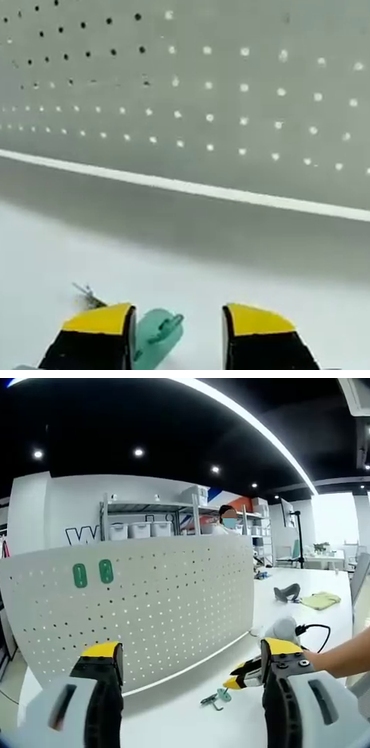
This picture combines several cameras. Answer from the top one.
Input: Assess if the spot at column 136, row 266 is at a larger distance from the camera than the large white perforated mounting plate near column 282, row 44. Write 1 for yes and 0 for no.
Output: 1
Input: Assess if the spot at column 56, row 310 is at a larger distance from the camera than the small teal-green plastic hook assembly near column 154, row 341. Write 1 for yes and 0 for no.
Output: 1
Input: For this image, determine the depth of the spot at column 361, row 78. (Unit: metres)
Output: About 0.149 m.
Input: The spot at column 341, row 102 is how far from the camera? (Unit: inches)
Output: About 6.5 in.
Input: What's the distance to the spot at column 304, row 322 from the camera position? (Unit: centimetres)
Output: About 14.9 cm.
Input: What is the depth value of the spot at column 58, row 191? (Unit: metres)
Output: About 0.271 m.
